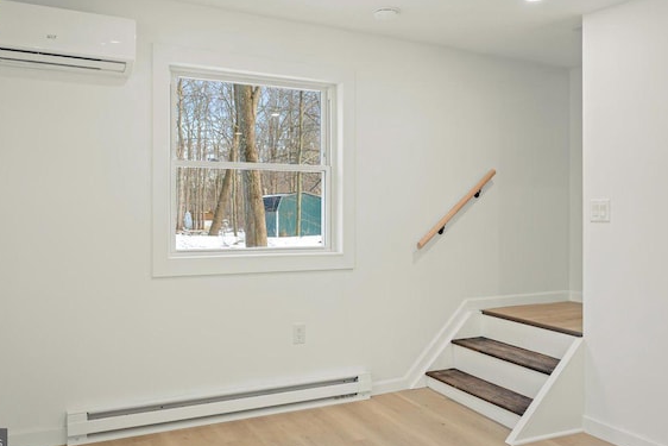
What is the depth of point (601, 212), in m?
3.11
